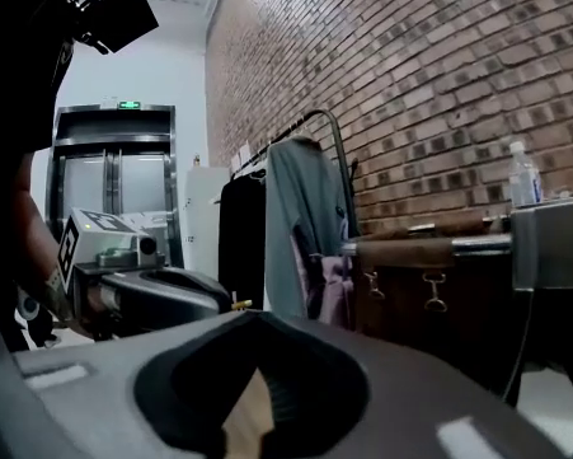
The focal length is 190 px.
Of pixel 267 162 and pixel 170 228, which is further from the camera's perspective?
pixel 170 228

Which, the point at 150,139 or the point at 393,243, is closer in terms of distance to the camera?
the point at 393,243

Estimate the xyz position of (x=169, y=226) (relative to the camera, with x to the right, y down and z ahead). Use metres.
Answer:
(-1.733, -0.024, 2.535)

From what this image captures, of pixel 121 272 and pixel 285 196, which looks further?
pixel 285 196

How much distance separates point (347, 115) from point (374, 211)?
44.5 cm

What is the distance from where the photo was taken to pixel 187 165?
2609mm

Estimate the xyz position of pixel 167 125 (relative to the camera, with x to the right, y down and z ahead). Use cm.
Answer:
(-187.4, -167.5, 245.2)

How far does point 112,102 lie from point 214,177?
91.56 inches

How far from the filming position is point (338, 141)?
1.945 ft

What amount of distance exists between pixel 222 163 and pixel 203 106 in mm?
1519

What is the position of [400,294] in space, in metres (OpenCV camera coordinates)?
(0.182, 0.102, 0.281)

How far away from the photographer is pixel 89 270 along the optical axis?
107 millimetres

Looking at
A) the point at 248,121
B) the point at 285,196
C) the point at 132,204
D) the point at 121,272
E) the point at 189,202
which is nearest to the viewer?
the point at 121,272

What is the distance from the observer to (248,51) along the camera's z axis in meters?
1.400

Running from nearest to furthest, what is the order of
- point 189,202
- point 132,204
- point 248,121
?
point 248,121 < point 189,202 < point 132,204

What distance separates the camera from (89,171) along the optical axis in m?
1.886

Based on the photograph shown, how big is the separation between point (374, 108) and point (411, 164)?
274 millimetres

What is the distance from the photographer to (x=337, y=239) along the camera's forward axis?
0.734m

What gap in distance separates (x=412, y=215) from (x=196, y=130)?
125.46 inches

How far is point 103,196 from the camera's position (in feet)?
6.637

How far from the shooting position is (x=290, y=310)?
0.477 m

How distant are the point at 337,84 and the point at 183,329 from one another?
1.060 metres

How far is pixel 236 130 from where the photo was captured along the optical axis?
1779 millimetres
